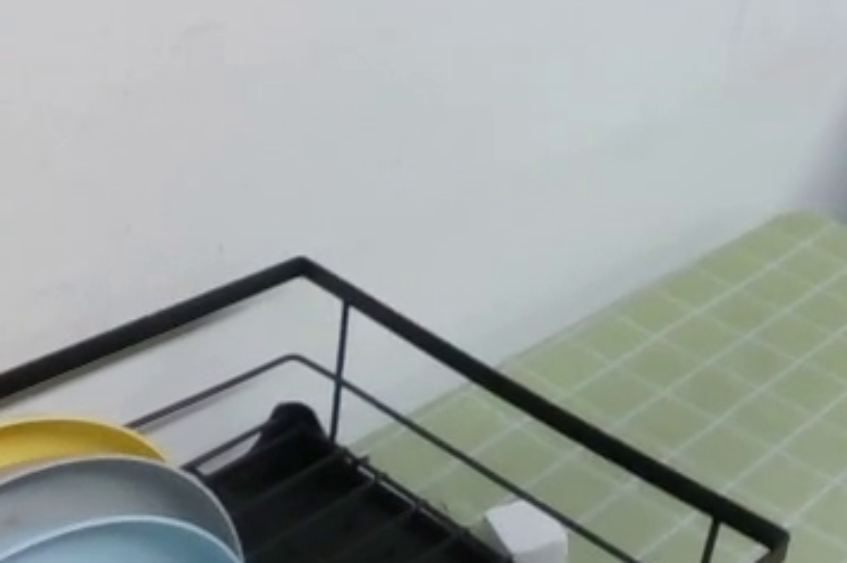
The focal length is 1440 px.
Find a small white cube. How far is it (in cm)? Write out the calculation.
Location: (516, 526)
Endpoints: (490, 511), (565, 561)
Size in pixels = sqrt((565 - 490)^2 + (561 - 511)^2) = 90 px
True size: about 5.1 cm
Depth = focal length * true size / size in pixels = 1440 * 5.1 / 90 = 81.6 cm
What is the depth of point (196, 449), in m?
0.821
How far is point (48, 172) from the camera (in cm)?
64.6
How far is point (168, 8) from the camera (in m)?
0.645
